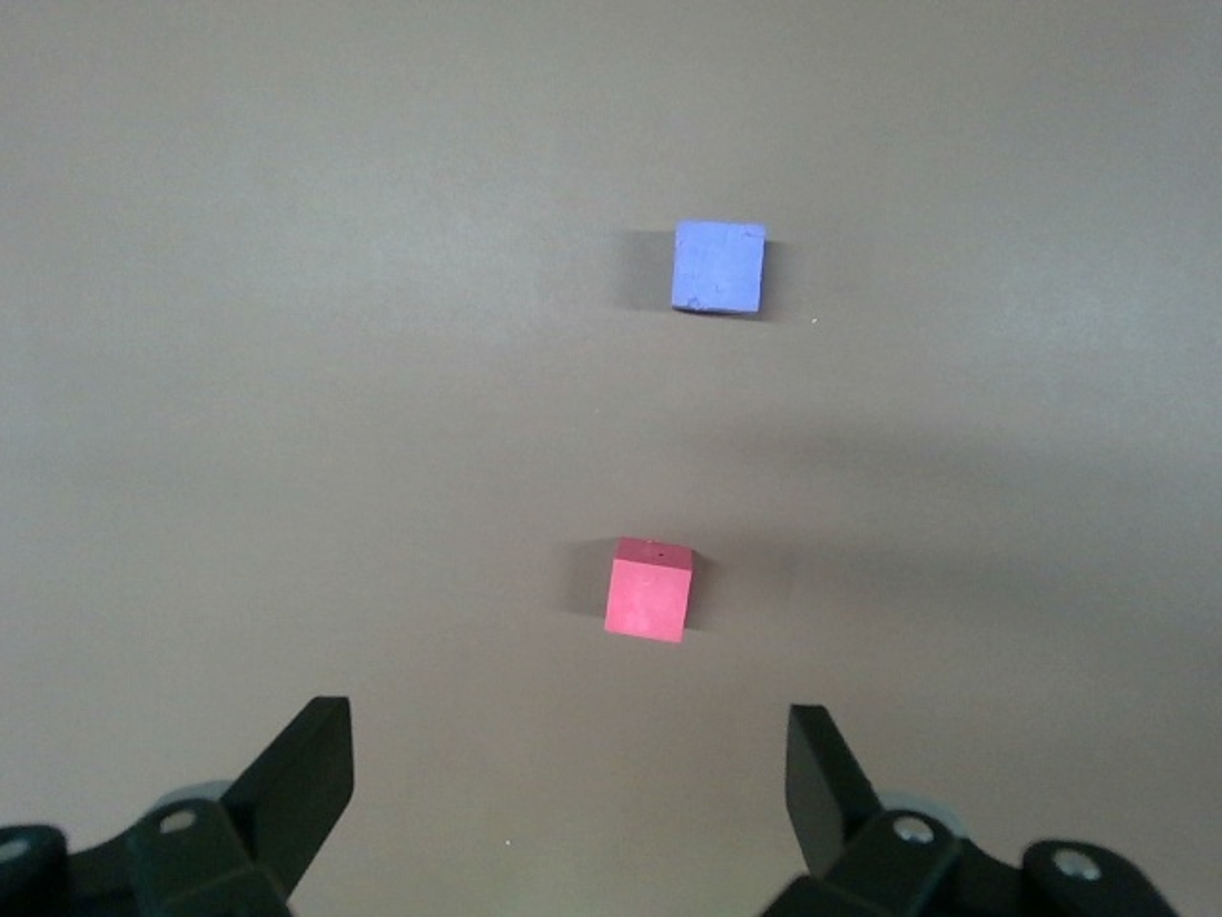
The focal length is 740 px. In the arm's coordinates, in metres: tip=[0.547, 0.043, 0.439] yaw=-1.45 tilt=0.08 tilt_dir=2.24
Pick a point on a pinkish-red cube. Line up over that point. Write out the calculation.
Pinkish-red cube: pixel (648, 589)
Going straight down, the gripper lands at: (644, 470)
Error right in the image: about 0.004 m
Error up in the image: about -0.083 m
Image right, in the arm's axes = (cos(yaw), sin(yaw)) = (cos(-1.45), sin(-1.45)) = (0.121, -0.993)
Image up, in the arm's axes = (-sin(yaw), cos(yaw)) = (0.993, 0.121)
Move = error right * image right + error up * image up = 0.004 * (0.121, -0.993) + (-0.083) * (0.993, 0.121) = (-0.082, -0.014) m
New position = tip + move = (0.547, 0.043) + (-0.082, -0.014) = (0.465, 0.029) m
Length of the move = sqrt((-0.082)^2 + (-0.014)^2) = 0.083 m
Lined up before moving (within 0.02 m)? 0.083 >= 0.02, so no
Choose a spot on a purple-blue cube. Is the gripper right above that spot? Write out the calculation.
Purple-blue cube: pixel (720, 268)
Going straight down, the gripper lands at: (644, 470)
Error right in the image: about 0.058 m
Error up in the image: about 0.151 m
Image right, in the arm's axes = (cos(yaw), sin(yaw)) = (cos(-1.45), sin(-1.45)) = (0.121, -0.993)
Image up, in the arm's axes = (-sin(yaw), cos(yaw)) = (0.993, 0.121)
Move = error right * image right + error up * image up = 0.058 * (0.121, -0.993) + 0.151 * (0.993, 0.121) = (0.157, -0.039) m
New position = tip + move = (0.547, 0.043) + (0.157, -0.039) = (0.704, 0.004) m
Length of the move = sqrt(0.157^2 + (-0.039)^2) = 0.162 m
Lined up (within 0.02 m)? 0.162 >= 0.02, so no
